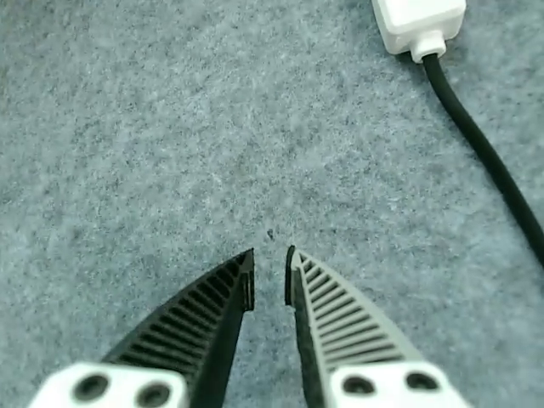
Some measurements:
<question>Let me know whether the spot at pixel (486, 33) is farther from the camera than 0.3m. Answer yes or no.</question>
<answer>no</answer>
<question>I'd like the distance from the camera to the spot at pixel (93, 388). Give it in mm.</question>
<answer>Looks like 71mm.</answer>
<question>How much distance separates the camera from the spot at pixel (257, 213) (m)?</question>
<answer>0.152m, roughly.</answer>
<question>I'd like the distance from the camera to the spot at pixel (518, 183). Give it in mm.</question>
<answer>Roughly 131mm from the viewpoint.</answer>
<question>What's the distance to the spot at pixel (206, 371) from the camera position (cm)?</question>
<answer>Around 8.3cm.</answer>
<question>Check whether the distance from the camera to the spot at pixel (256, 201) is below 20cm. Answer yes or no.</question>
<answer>yes</answer>
